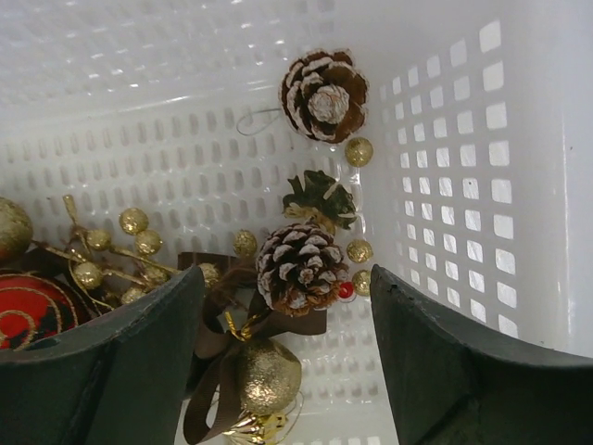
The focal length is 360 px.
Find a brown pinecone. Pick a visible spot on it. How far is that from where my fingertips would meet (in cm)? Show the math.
Where the fingertips would meet: at (287, 274), depth: about 14.9 cm
Brown pinecone: at (301, 268), depth: about 15.6 cm
Forward = object depth - fingertip depth = 15.6 - 14.9 = 0.7 cm
Right of the fingertips: about 0.6 cm
Down from the fingertips: about -0.2 cm
Total distance = sqrt(forward^2 + right^2 + down^2) = sqrt(0.7^2 + 0.6^2 + (-0.2)^2) = 0.9 cm
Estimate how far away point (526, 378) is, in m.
0.05
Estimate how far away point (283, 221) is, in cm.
19.2
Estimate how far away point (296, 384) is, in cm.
18.0
